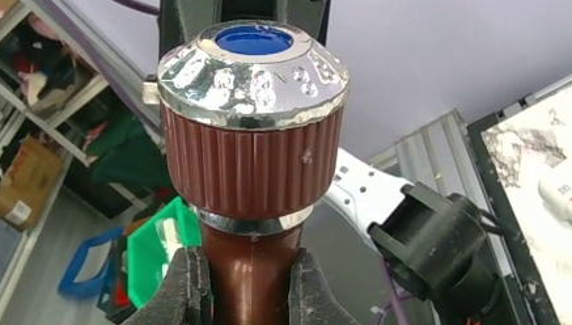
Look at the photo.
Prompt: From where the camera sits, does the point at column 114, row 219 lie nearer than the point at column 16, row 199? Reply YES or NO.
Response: NO

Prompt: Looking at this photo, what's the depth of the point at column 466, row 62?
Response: The camera is 0.72 m from the point at column 466, row 62.

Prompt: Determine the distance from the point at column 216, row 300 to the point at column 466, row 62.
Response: I get 0.66 m.

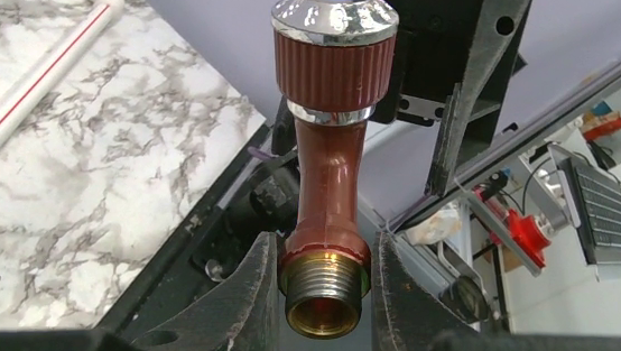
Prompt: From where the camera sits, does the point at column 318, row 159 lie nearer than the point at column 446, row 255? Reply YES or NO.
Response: YES

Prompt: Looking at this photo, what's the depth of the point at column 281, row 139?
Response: The camera is 0.20 m from the point at column 281, row 139.

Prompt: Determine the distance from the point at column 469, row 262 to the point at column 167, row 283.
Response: I get 0.79 m.

